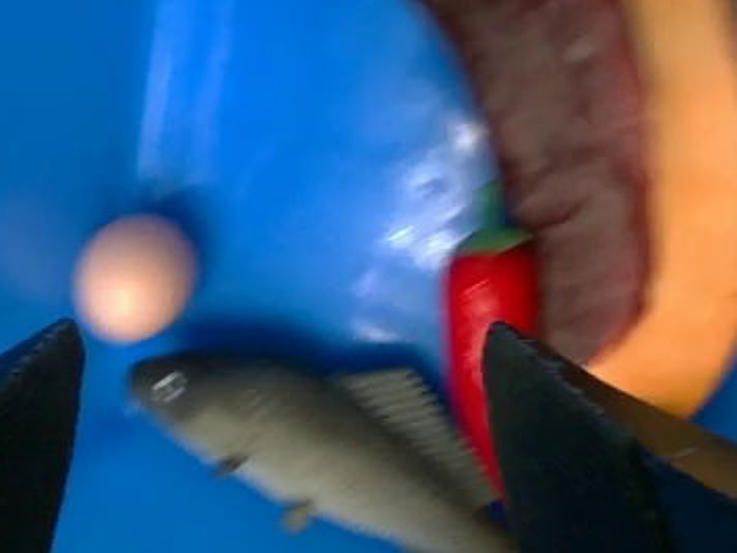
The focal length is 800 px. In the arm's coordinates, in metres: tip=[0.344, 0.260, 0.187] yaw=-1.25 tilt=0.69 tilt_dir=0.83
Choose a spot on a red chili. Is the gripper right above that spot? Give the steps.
Red chili: pixel (491, 272)
Going straight down, the gripper lands at: (452, 165)
Gap right in the picture ≈ 0.023 m
Gap up in the picture ≈ -0.027 m
Picture right, in the arm's axes = (cos(yaw), sin(yaw)) = (cos(-1.25), sin(-1.25)) = (0.315, -0.949)
Picture up, in the arm's axes = (-sin(yaw), cos(yaw)) = (0.949, 0.315)
Move = gap right × picture right + gap up × picture up = 0.023 × (0.315, -0.949) + (-0.027) × (0.949, 0.315) = (-0.018, -0.030) m
New position = tip + move = (0.344, 0.260) + (-0.018, -0.030) = (0.326, 0.230) m
Distance to move = √((-0.018)² + (-0.030)²) = 0.035 m
Lined up (within 0.02 m)? 0.035 ≥ 0.02, so no
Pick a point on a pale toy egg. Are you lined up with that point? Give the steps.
Pale toy egg: pixel (137, 266)
Going straight down, the gripper lands at: (452, 165)
Gap right in the picture ≈ -0.116 m
Gap up in the picture ≈ -0.042 m
Picture right, in the arm's axes = (cos(yaw), sin(yaw)) = (cos(-1.25), sin(-1.25)) = (0.315, -0.949)
Picture up, in the arm's axes = (-sin(yaw), cos(yaw)) = (0.949, 0.315)
Move = gap right × picture right + gap up × picture up = -0.116 × (0.315, -0.949) + (-0.042) × (0.949, 0.315) = (-0.076, 0.097) m
New position = tip + move = (0.344, 0.260) + (-0.076, 0.097) = (0.268, 0.357) m
Distance to move = √((-0.076)² + 0.097²) = 0.123 m
Lined up (within 0.02 m)? 0.123 ≥ 0.02, so no
